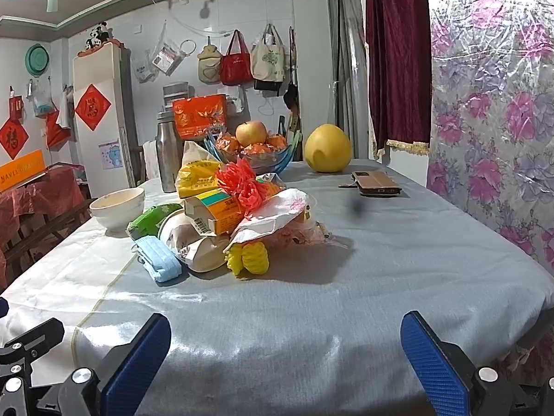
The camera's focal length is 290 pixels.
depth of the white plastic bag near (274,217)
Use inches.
11.5 in
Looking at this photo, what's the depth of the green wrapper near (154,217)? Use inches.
15.0 in
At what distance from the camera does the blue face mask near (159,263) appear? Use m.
0.309 m
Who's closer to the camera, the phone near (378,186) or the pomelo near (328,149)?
the phone
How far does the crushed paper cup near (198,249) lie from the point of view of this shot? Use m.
0.315 m
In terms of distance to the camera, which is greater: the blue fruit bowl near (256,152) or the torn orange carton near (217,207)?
the blue fruit bowl
